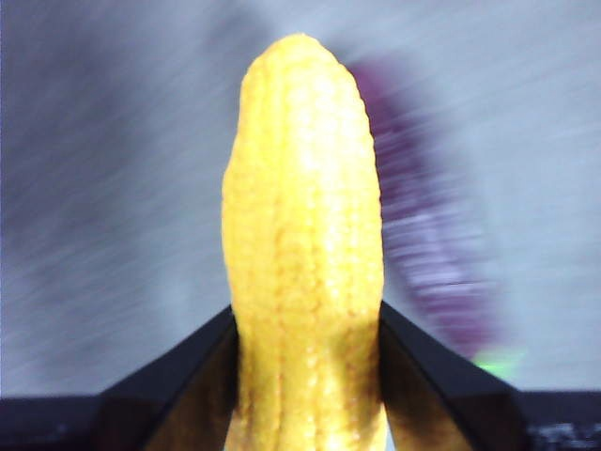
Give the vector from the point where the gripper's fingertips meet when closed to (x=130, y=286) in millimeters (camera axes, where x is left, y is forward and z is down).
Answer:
(71, 40, -3)

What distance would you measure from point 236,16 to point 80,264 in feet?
0.379

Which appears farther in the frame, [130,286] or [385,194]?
[385,194]

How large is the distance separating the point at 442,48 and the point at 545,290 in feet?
0.484

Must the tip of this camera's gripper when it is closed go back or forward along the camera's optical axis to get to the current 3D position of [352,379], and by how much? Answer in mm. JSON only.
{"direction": "back", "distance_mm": 38}

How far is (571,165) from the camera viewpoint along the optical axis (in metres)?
0.242

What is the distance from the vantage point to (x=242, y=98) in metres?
0.105

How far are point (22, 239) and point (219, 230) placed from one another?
0.236ft

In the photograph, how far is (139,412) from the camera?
0.215 feet

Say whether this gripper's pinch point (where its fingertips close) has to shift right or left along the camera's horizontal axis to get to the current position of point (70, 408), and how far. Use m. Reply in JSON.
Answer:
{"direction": "left", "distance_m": 0.047}

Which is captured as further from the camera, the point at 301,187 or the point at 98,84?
the point at 98,84

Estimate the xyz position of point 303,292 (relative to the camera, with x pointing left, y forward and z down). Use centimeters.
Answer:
(0.1, 9.2, 1.4)

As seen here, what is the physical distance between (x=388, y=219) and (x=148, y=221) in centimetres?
10.9

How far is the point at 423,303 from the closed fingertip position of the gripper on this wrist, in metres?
0.106

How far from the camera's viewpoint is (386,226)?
208 mm

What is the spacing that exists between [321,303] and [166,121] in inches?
4.43

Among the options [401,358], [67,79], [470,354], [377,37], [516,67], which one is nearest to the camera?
[401,358]

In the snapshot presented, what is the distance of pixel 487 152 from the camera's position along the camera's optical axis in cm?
22.3

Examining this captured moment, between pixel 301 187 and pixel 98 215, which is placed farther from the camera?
pixel 98 215

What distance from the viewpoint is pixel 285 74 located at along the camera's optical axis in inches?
3.88

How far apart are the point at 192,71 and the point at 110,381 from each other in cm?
12.0

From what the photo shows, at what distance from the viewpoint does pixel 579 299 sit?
25.6 centimetres

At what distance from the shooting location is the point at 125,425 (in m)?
0.063

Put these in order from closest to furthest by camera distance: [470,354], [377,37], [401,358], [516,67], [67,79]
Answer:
[401,358] < [470,354] < [67,79] < [377,37] < [516,67]

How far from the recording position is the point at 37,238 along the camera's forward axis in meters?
0.160

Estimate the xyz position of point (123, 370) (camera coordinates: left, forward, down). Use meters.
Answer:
(0.045, 0.105, 0.035)

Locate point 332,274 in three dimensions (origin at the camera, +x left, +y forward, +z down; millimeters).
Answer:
(-6, 93, 11)
